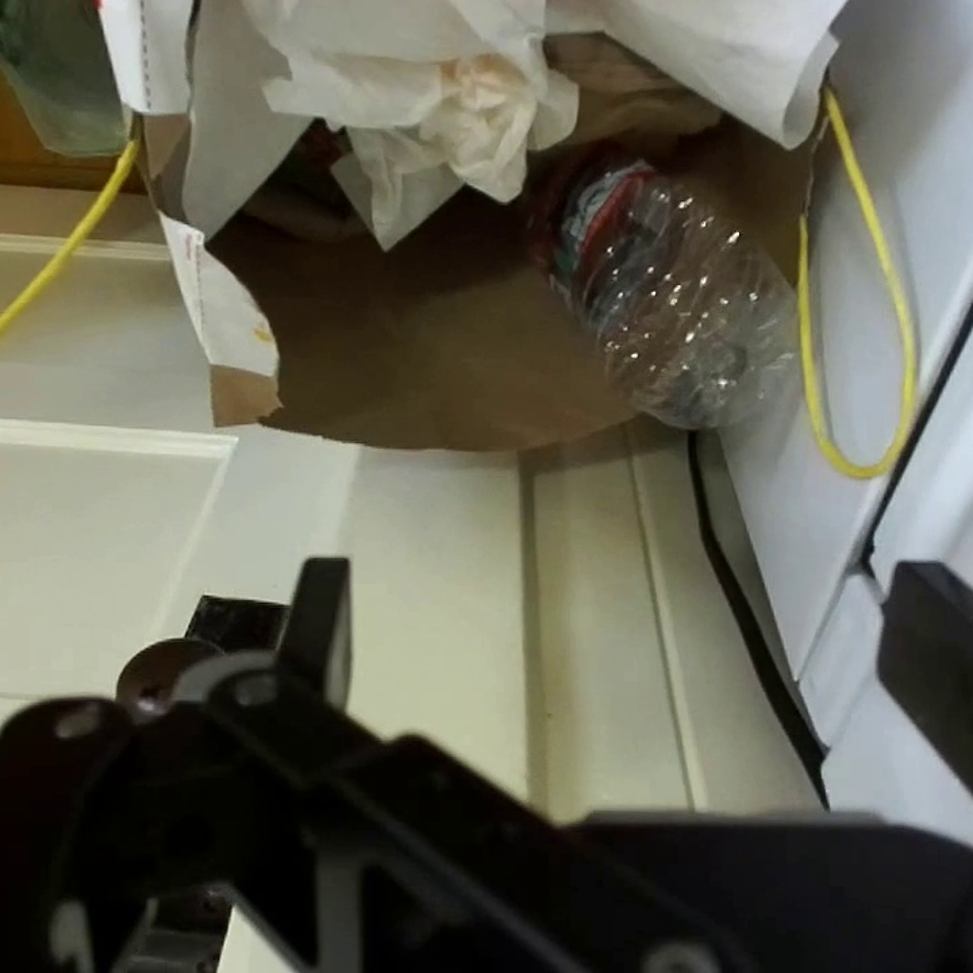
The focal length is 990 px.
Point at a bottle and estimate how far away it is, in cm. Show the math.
Location: (673, 288)
Edges: (560, 165), (761, 402)
Size in the image = √((761 − 560)² + (402 − 165)²) = 311 px
Actual size ≈ 13.3 cm
Depth = focal length × actual size / size in the image = 990 × 13.3 / 311 = 42.3 cm
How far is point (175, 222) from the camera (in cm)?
29.8
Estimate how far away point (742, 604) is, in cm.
44.4
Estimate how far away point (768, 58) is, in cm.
29.4
